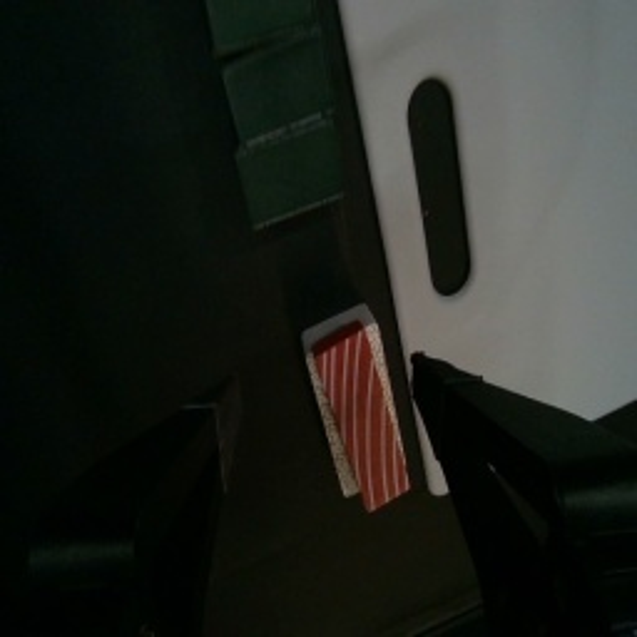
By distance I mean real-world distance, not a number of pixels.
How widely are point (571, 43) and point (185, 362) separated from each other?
7.82 inches

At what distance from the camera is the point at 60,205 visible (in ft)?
0.527

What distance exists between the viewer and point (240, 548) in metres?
0.221

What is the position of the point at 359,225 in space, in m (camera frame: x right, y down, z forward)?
(0.018, -0.032, 0.174)

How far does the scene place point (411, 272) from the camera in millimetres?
183

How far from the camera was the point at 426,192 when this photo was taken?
0.174 meters

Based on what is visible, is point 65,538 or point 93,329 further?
point 93,329

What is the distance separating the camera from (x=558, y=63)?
0.535 feet

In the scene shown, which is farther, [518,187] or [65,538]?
[518,187]

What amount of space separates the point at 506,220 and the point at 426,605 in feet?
0.609

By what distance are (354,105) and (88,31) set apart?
103 millimetres

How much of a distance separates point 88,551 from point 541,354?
0.206 m

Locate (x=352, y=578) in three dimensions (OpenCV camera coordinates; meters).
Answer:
(0.020, 0.117, 0.235)

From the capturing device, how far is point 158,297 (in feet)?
0.575

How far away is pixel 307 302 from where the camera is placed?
0.597 ft

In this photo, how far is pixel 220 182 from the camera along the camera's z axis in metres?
0.164

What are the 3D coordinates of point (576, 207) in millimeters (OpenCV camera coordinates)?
(120, -40, 181)

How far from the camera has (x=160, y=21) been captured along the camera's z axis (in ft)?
0.475

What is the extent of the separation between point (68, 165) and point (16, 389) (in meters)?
0.087

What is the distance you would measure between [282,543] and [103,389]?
0.115 meters
